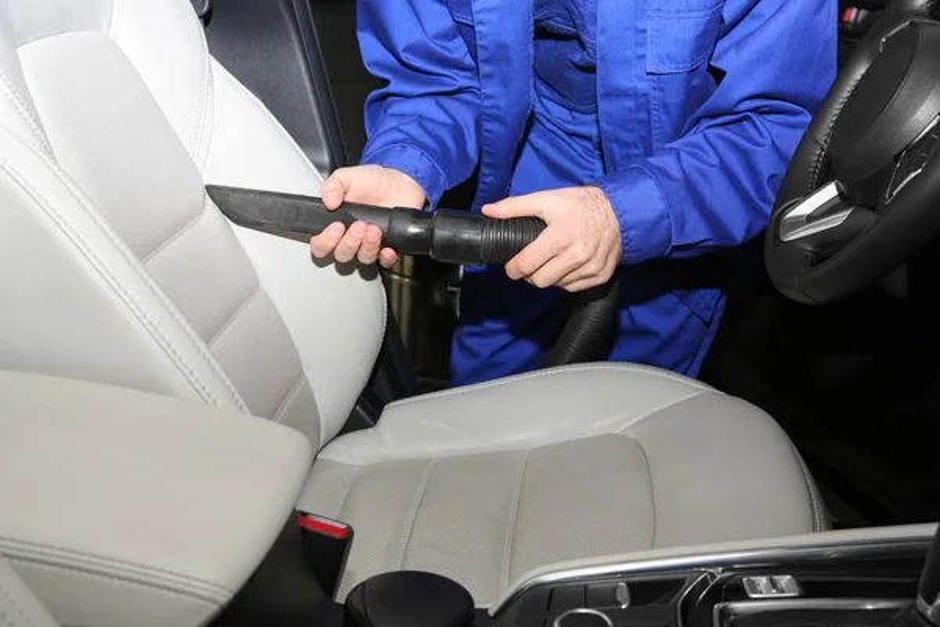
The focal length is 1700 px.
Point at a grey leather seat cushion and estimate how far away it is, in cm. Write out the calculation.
Location: (558, 474)
Edges: (300, 502), (798, 460)
Size in pixels = √((798 − 300)² + (502 − 460)²) = 500 px
Physical size ≈ 52.2 cm
Distance from the camera = focal length × physical size ÷ size in pixels = 1700 × 52.2 ÷ 500 = 177.5 cm
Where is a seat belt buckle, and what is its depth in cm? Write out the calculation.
Location: (325, 549)
Edges: (315, 514), (334, 598)
Size in pixels = √((334 − 315)² + (598 − 514)²) = 86 px
Physical size ≈ 7.7 cm
Distance from the camera = focal length × physical size ÷ size in pixels = 1700 × 7.7 ÷ 86 = 152.2 cm
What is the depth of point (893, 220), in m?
1.50
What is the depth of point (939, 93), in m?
1.53
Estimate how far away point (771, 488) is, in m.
1.69
